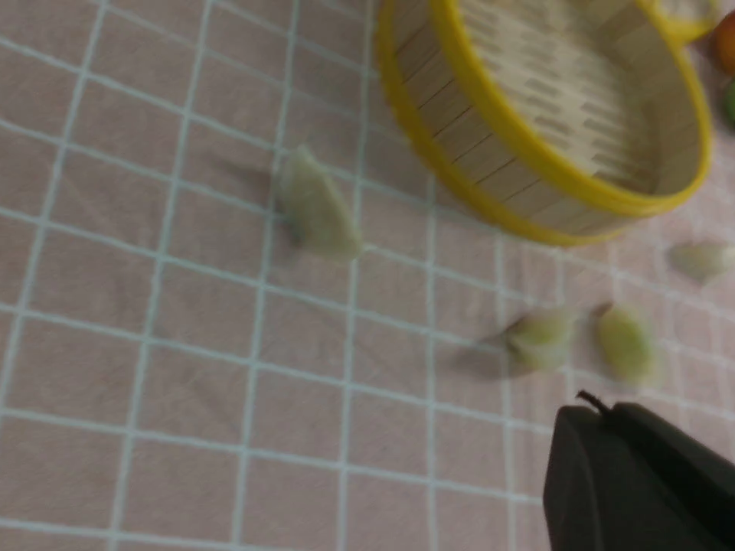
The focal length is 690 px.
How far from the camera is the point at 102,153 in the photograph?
32.1cm

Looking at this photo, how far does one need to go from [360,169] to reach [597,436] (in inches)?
12.77

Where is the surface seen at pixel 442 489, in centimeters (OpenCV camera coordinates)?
(3.9, 11.2, 36.2)

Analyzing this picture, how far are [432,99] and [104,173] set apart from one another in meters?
0.182

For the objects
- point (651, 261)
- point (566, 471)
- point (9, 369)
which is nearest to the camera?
point (566, 471)

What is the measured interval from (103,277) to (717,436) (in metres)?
0.449

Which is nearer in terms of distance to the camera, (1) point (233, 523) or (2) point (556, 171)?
(1) point (233, 523)

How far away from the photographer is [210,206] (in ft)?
1.130

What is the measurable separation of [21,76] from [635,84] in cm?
41.4

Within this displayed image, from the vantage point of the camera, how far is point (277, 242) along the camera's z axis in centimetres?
36.0

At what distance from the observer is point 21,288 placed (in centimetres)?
27.8

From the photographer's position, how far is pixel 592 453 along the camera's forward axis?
0.100 m

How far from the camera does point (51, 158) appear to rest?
306 mm

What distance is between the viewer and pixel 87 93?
0.328 metres

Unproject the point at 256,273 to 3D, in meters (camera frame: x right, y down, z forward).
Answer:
(-0.056, -0.001, 0.346)

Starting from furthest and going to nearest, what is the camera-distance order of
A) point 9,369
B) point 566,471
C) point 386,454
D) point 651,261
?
point 651,261 > point 386,454 > point 9,369 > point 566,471

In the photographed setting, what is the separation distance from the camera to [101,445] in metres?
0.275

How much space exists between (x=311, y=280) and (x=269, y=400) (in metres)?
0.071

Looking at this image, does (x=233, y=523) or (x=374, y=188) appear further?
(x=374, y=188)

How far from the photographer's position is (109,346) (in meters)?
0.291

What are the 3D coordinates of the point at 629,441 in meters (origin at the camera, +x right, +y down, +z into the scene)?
(0.038, 0.024, 0.104)

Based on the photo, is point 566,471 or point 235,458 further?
point 235,458

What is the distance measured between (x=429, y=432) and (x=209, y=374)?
0.127 meters
